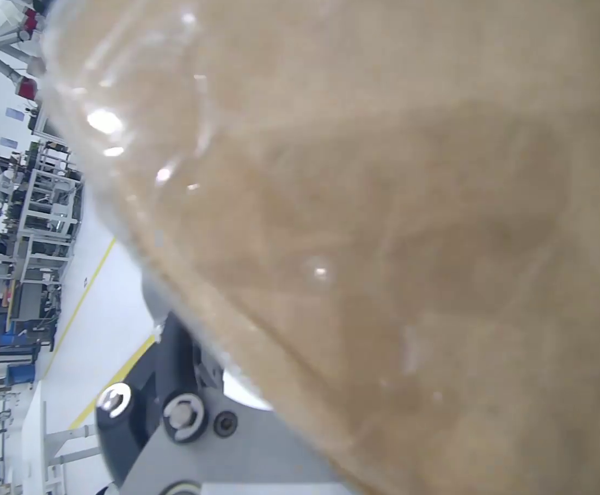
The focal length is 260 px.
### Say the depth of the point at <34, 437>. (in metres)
1.153 m

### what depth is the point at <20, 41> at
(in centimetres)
211.1 cm

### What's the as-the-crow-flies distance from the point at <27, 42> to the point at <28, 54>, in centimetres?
24.5 cm

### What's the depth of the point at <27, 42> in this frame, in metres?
2.203 m

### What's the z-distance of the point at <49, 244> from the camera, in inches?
147.2 in

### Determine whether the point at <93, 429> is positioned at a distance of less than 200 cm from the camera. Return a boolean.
true

